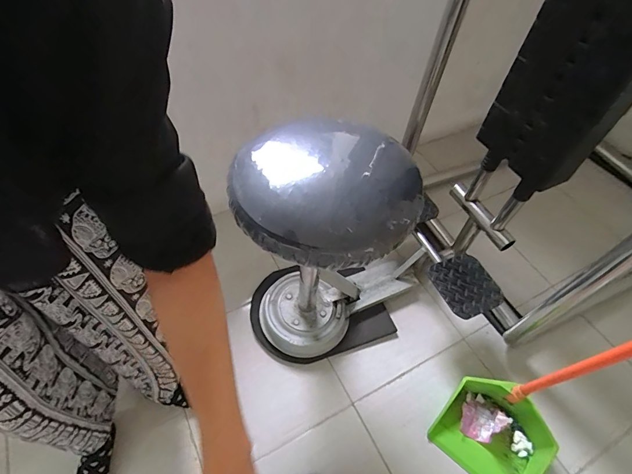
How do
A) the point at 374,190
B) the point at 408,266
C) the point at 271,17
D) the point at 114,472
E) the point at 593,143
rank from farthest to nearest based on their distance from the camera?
1. the point at 408,266
2. the point at 271,17
3. the point at 114,472
4. the point at 593,143
5. the point at 374,190

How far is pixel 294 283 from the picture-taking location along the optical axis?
42.07 inches

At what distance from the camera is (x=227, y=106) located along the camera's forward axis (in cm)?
107.1

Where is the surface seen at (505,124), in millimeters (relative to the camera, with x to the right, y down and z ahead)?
(428, -255, 809)

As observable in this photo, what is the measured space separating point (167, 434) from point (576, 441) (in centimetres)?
103.3

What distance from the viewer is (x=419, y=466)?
2.872 feet

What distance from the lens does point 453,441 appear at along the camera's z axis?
90.6 centimetres

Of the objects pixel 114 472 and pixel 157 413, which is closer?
pixel 114 472

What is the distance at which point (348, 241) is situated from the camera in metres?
0.546

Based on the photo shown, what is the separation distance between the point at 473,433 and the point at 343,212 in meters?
0.733

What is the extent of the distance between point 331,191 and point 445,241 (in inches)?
30.88

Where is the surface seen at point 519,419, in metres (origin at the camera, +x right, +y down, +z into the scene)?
(0.517, 0.464, 0.914)

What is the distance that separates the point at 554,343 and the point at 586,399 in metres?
0.162

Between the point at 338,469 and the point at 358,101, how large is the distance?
122.7cm

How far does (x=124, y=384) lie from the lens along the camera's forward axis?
37.29 inches

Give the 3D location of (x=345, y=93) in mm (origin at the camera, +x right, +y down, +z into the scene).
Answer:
(115, -565, 1409)

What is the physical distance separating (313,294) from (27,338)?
0.626 metres

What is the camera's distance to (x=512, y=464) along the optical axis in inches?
34.72

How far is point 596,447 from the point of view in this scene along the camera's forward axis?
0.895m

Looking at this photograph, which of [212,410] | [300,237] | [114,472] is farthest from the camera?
[114,472]

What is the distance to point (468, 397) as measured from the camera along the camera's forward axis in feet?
3.070

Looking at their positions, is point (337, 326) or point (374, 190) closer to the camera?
point (374, 190)
